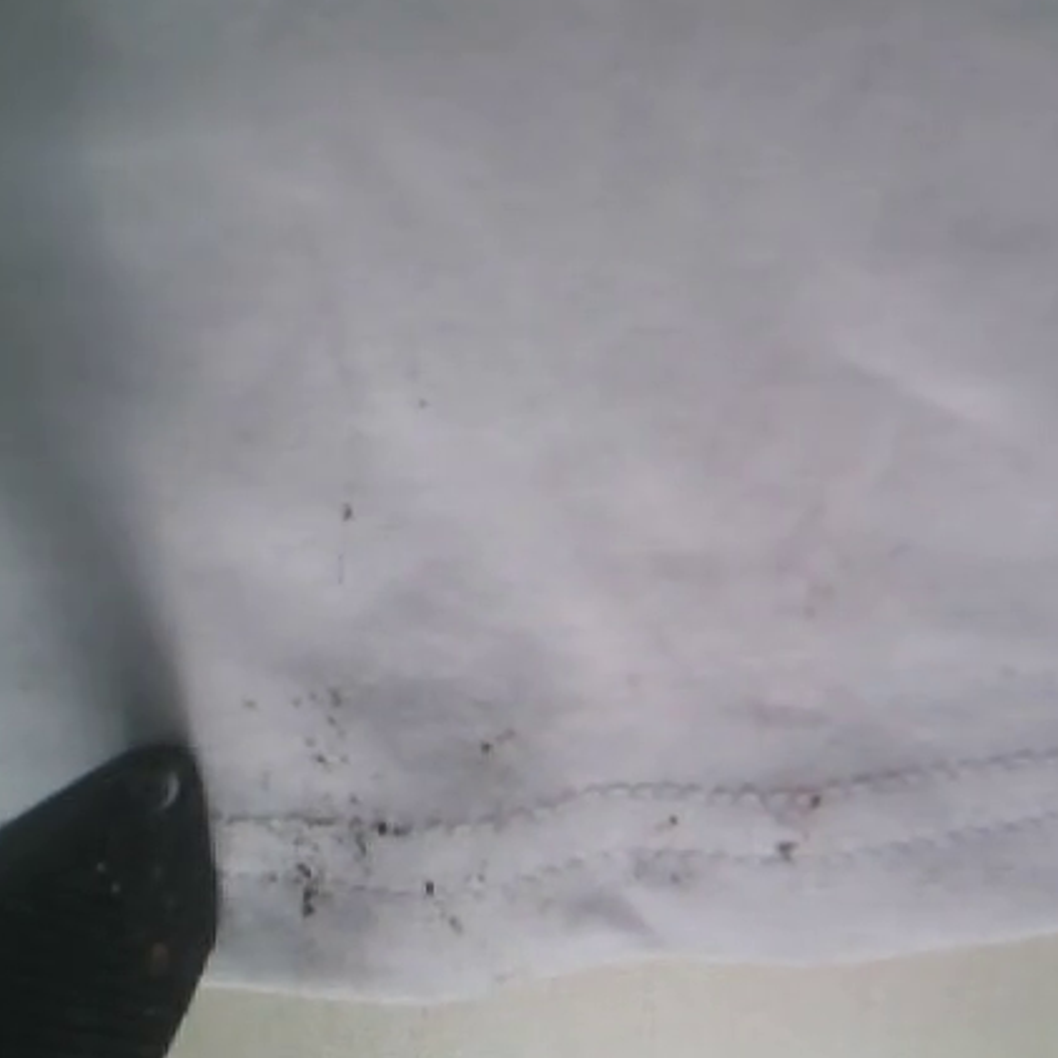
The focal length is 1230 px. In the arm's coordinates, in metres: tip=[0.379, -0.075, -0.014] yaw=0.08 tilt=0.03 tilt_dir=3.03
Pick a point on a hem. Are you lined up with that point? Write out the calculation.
Hem: pixel (700, 846)
Spot straight below the gripper: (710, 840)
Offset right in the image ~ -0.001 m
Offset up in the image ~ 0.000 m
Image right, in the arm's axes = (cos(yaw), sin(yaw)) = (cos(0.08), sin(0.08)) = (0.997, 0.080)
Image up, in the arm's axes = (-sin(yaw), cos(yaw)) = (-0.080, 0.997)
Move = offset right * image right + offset up * image up = -0.001 * (0.997, 0.080) + 0.000 * (-0.080, 0.997) = (-0.001, 0.000) m
Goal = tip + move = (0.379, -0.075) + (-0.001, 0.000) = (0.378, -0.075) m
Distance to move = sqrt((-0.001)**2 + 0.000**2) = 0.001 m
Lined up (within 0.02 m)? 0.001 < 0.02, so yes
